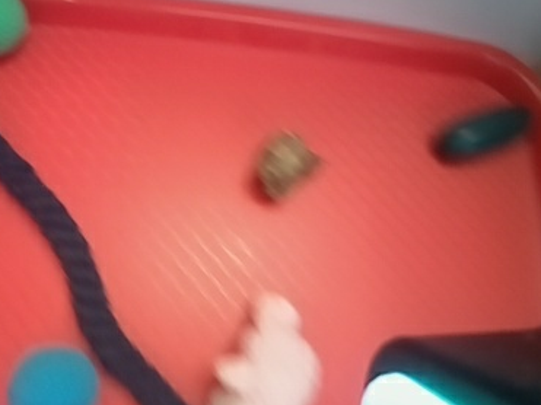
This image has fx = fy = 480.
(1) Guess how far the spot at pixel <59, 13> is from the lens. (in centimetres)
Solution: 26.5 cm
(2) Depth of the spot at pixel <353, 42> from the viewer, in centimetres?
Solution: 30.4 cm
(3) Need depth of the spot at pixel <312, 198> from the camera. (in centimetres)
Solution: 28.0 cm
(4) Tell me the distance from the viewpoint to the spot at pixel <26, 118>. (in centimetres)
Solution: 25.1 cm
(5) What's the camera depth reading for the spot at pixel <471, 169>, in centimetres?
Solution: 31.0 cm
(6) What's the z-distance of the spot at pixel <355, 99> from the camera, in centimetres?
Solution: 30.4 cm
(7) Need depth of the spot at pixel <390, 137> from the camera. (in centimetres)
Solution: 30.2 cm
